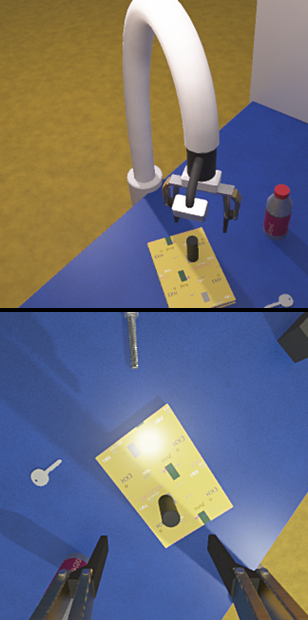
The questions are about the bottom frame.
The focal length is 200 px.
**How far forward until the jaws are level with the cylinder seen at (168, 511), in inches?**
Looking down the gripper's axis, the fingertips are behind the cylinder seen at (168, 511) by 3.1 in.

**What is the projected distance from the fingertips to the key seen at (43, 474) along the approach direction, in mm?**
The gripper's remaining advance to be level with the key seen at (43, 474) is 152 mm.

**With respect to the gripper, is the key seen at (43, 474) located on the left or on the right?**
From the hand's current position, the key seen at (43, 474) is to the left.

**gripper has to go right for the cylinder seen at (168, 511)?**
Yes.

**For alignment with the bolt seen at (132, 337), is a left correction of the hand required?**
Yes.

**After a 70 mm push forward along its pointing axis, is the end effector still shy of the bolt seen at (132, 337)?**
Yes.

